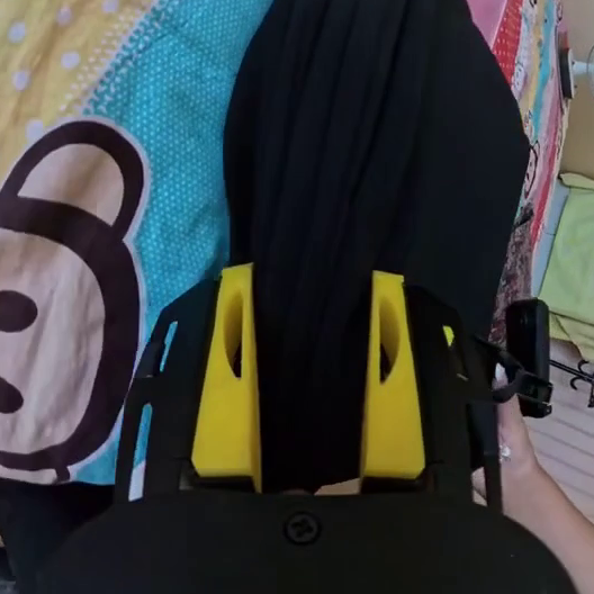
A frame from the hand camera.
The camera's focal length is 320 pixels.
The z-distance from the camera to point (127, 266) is 12.9 centimeters.
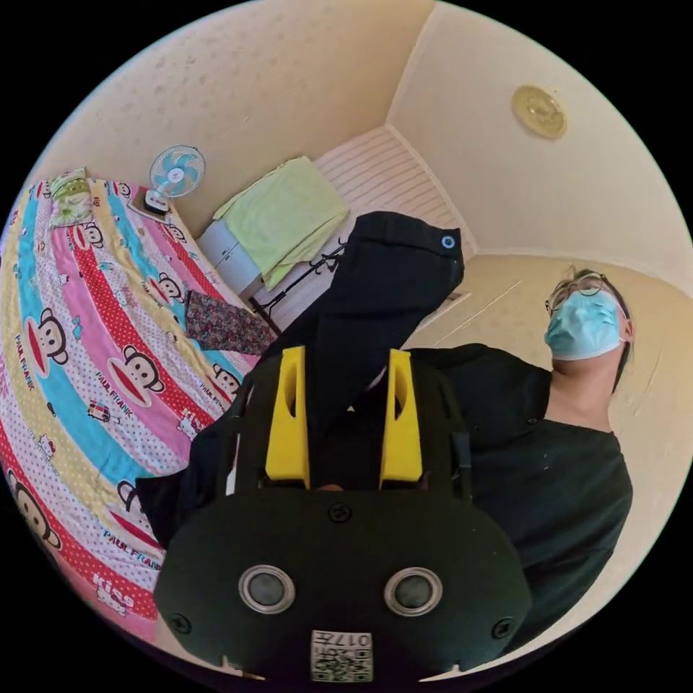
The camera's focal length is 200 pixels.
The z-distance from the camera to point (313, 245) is 166.5 centimeters.
